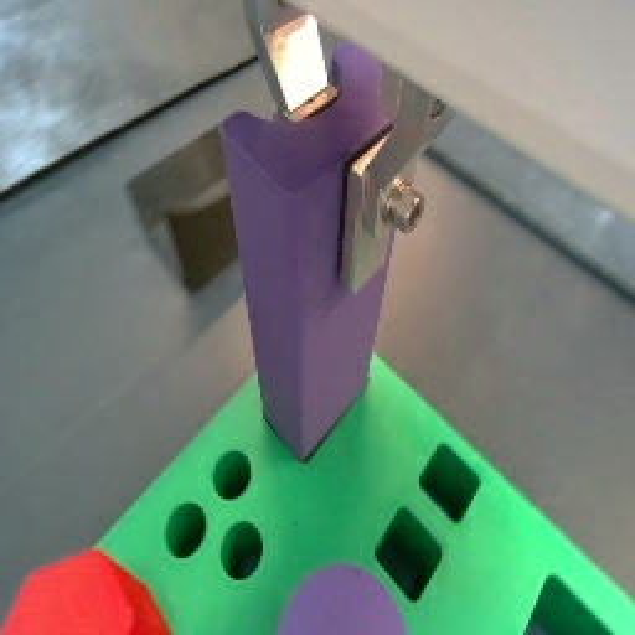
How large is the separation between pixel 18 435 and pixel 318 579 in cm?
26.4

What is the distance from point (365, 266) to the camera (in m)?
0.153

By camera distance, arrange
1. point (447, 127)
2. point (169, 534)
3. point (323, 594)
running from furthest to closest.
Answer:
1. point (447, 127)
2. point (169, 534)
3. point (323, 594)

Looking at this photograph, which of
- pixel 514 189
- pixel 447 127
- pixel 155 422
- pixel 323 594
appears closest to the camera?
pixel 323 594

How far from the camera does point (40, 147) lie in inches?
16.84

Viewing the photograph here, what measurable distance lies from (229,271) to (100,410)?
139mm

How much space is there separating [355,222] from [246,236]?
0.146 feet

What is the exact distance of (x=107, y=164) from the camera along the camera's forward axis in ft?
1.458

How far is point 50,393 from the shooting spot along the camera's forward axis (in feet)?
1.008

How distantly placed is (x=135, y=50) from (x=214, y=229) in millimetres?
266

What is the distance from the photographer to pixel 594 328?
326 millimetres

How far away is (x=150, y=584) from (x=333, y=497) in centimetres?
10.1

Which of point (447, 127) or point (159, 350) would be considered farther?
point (447, 127)

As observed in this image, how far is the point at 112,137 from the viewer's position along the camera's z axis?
0.470m

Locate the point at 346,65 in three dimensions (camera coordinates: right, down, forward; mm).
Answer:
(14, -72, 146)

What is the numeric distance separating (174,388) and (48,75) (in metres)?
0.330

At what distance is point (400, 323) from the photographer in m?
0.333

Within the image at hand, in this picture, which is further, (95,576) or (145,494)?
(145,494)

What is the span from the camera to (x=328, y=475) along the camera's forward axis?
8.74 inches

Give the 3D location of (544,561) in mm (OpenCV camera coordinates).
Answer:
(121, 94, 198)

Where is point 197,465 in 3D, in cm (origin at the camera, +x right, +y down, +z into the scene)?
(-6.6, 6.3, 22.6)

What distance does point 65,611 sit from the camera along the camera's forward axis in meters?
0.147
